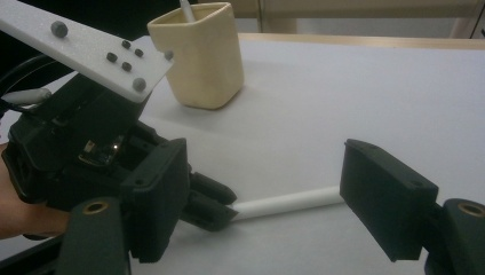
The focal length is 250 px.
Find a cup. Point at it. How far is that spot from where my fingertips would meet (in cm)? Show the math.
Where the fingertips would meet: at (261, 156), depth: about 11.2 cm
Cup: at (206, 73), depth: about 28.8 cm
Forward = object depth - fingertip depth = 28.8 - 11.2 = 17.6 cm
Right of the fingertips: about -5.0 cm
Down from the fingertips: about -8.3 cm
Total distance = sqrt(forward^2 + right^2 + down^2) = sqrt(17.6^2 + (-5.0)^2 + (-8.3)^2) = 20.1 cm
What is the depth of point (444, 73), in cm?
30.6
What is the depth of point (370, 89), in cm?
30.5
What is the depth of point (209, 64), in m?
0.281
